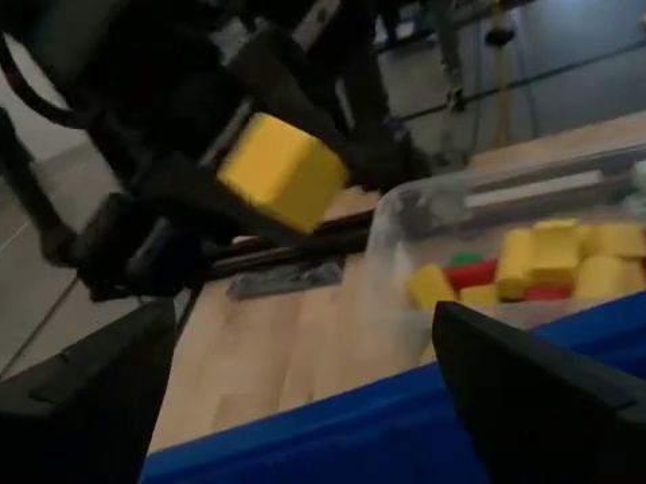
In relation to the yellow block near (281, 170), is the red block near (473, 274) right or left in the image?
right
Need to move the gripper toward the yellow brick near (431, 289) — which way sideways should it go?
right
As seen in this image, should the gripper go down or up to line up with the yellow block near (281, 170)?
up
Moving the yellow brick near (431, 289) toward the yellow block near (281, 170): up or down, as seen in the picture?
up
If the yellow block near (281, 170) stays put, does the red block near (473, 274) need a nudge closer to the camera or farther from the camera to meet it?
closer
Should the red block near (473, 274) go down or up in the frame in order to reach the yellow block near (281, 170)?
up
